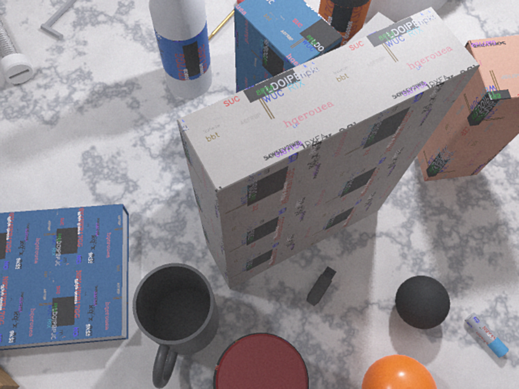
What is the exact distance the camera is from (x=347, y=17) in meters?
0.62

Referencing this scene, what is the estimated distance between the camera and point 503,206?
0.62 meters

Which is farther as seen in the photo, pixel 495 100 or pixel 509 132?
pixel 509 132

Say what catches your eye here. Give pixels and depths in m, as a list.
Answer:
- mug [175,314]: 0.556 m
- box [319,142]: 0.322 m

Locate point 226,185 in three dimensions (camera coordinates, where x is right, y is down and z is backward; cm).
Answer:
(-2.0, -0.5, -30.8)

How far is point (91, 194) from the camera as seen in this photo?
0.61 metres

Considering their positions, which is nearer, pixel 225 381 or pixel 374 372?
pixel 225 381

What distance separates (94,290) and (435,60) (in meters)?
0.40

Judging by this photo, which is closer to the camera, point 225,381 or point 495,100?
point 225,381

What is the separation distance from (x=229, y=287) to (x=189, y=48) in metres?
0.27

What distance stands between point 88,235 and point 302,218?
24.5 cm

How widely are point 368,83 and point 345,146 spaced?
0.145ft

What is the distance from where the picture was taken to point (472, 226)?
1.998 feet

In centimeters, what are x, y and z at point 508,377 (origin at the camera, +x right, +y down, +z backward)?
(26.6, 19.5, -54.5)

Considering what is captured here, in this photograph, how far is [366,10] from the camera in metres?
0.62

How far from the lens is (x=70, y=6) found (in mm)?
715

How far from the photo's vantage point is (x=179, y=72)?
613 mm

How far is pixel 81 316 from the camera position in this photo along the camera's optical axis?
20.67 inches
